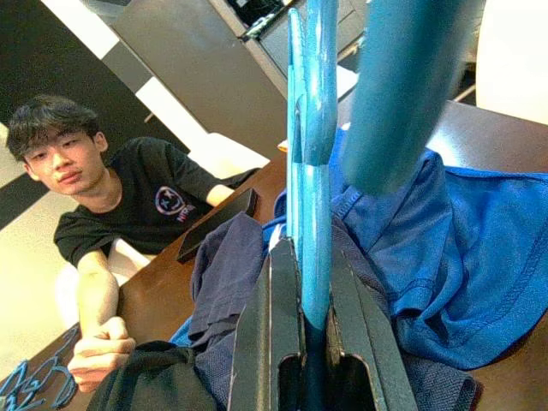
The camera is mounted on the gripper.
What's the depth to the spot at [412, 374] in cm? 17.3 centimeters
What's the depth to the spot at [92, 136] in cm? 83.1 centimeters
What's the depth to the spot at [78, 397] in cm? 51.9 centimeters
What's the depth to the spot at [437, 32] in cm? 5.6 centimeters
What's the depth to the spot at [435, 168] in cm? 22.1 centimeters
